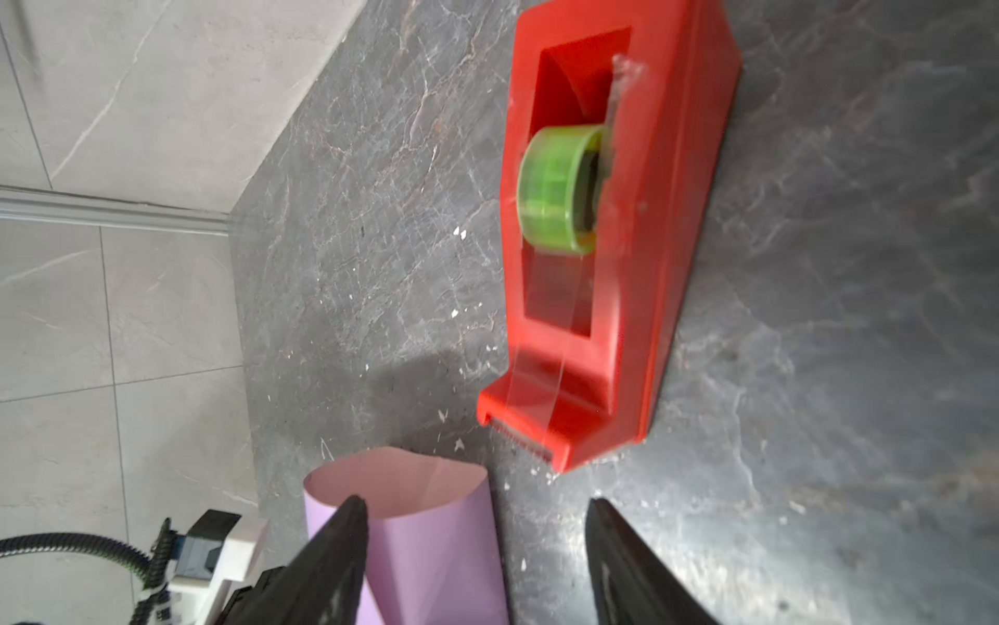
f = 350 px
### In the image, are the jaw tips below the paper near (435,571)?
No.

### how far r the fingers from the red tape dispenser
About 12.1cm.

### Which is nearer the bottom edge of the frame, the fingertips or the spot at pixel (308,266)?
The fingertips are nearer the bottom of the frame than the spot at pixel (308,266).

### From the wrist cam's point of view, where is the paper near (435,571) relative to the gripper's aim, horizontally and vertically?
2.2cm to the left and 11.4cm down, then it's aligned.

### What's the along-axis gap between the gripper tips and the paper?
About 4.8cm, forward only.

